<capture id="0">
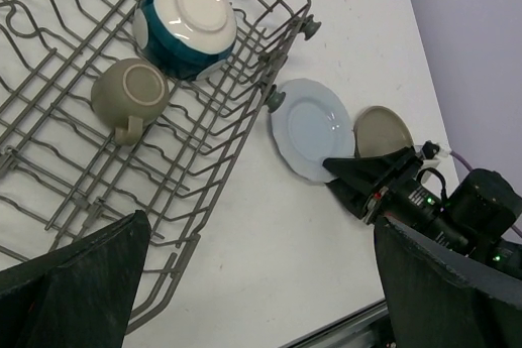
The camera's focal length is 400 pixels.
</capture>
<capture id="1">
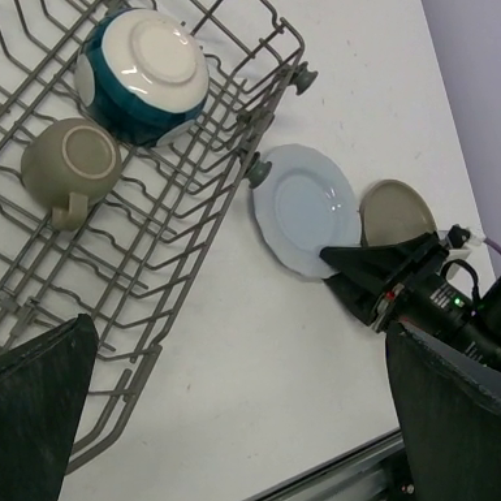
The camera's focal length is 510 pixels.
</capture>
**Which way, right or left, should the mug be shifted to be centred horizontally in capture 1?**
right

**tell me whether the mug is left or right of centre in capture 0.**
left

